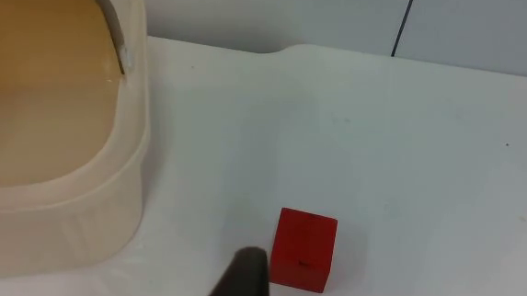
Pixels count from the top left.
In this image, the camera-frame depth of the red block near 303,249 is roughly 18.2 in.
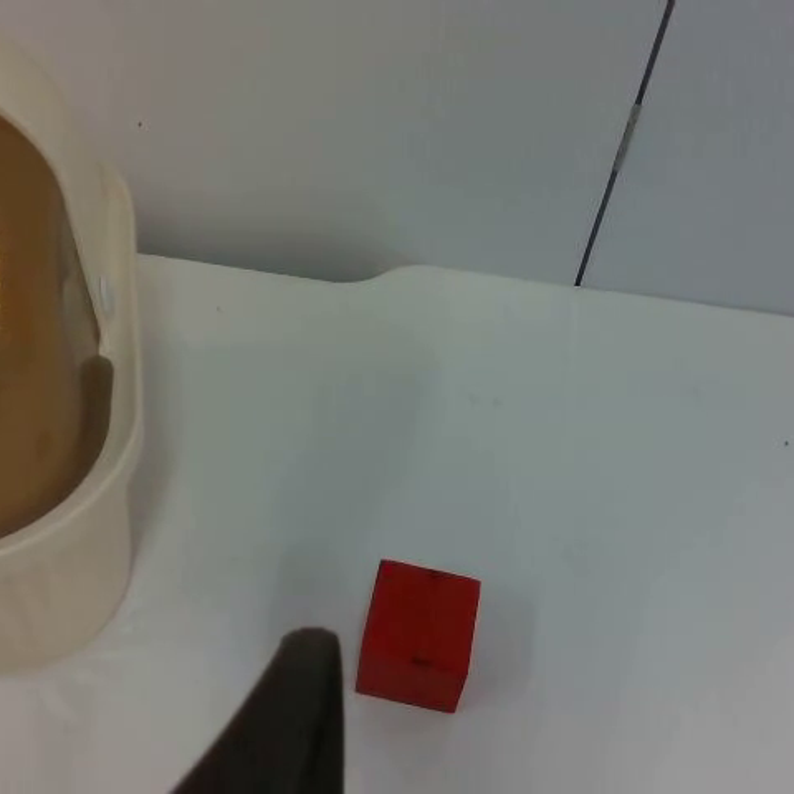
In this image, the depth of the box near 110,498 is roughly 15.9 in.
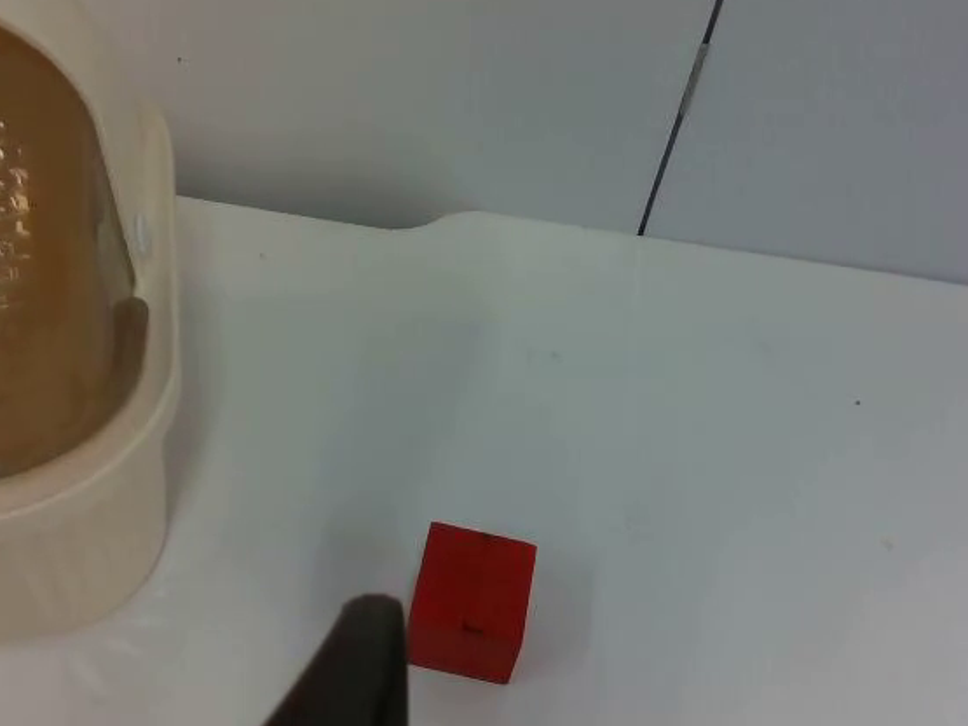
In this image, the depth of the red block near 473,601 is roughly 18.2 in.
